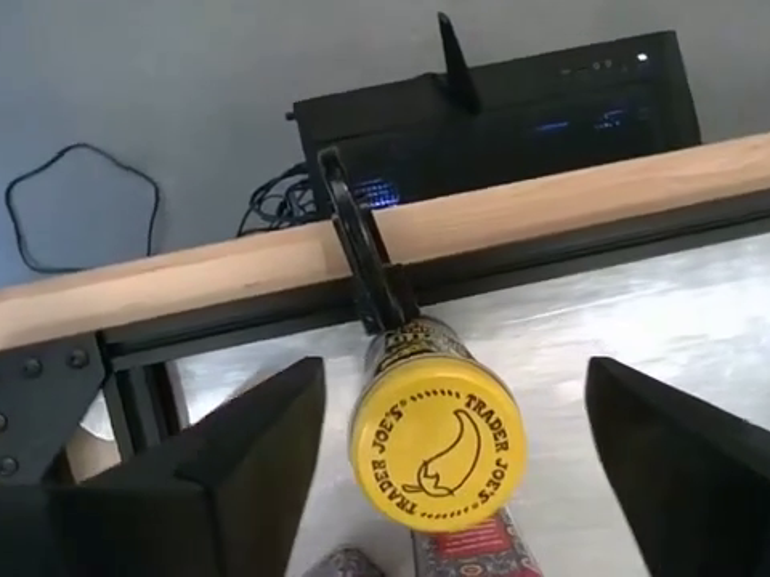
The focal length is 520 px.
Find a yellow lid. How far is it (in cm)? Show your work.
Position in the image: (437, 433)
Edges: (350, 443), (525, 443)
Size in the image = 525 − 350 = 175 px
Real size ≈ 4.6 cm
Depth = focal length × real size ÷ size in the image = 520 × 4.6 ÷ 175 = 13.7 cm
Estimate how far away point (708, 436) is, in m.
0.071
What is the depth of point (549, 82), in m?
0.591
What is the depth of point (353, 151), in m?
0.590
